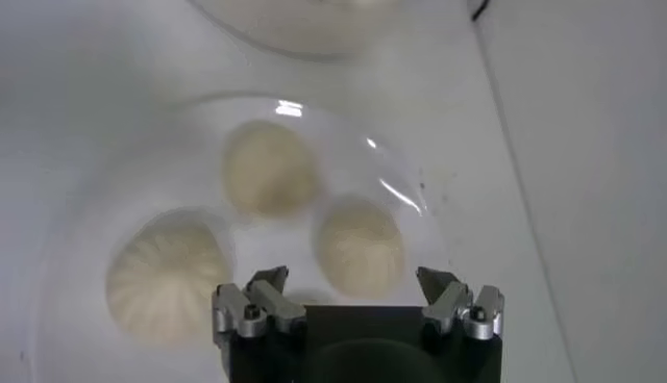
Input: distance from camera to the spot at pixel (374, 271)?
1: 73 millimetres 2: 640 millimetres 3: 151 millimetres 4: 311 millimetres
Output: 4
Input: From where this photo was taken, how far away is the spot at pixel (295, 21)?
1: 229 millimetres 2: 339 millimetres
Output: 2
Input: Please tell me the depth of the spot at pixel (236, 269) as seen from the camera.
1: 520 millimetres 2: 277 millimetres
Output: 2
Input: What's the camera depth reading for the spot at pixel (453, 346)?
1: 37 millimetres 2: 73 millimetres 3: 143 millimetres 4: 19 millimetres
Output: 3
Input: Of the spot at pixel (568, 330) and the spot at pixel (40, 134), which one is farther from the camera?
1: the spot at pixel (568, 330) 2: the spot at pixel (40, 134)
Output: 1
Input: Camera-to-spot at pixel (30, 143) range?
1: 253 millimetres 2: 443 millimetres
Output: 1
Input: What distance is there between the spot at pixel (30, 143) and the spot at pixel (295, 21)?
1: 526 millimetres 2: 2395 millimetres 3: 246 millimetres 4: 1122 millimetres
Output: 3
